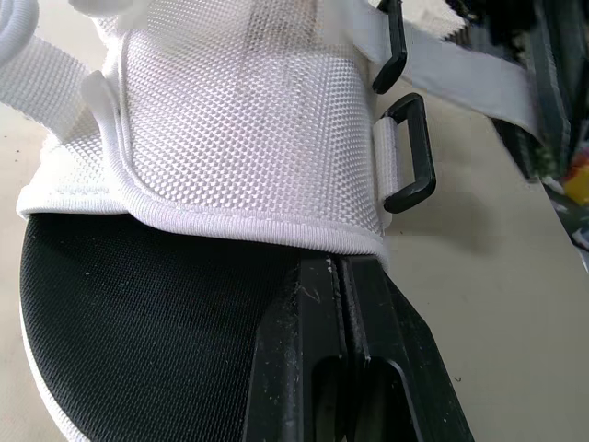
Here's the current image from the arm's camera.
Question: depth from camera for point 251,210
Answer: I'd say 3.2 in.

Question: How far does the camera sit from point 461,246?
Answer: 5.4 in from the camera.

Question: I want to know how far point 335,241 is from the camera.
Answer: Maybe 3.3 in.

Question: Depth reading at point 96,402?
Answer: I'd estimate 3.3 in.

Question: What's the front-to-back distance from point 340,228 to point 78,120, relative to the camera?
Answer: Looks like 0.8 in.

Question: Let me know the depth of point 338,332.
Answer: Depth: 2.4 in.

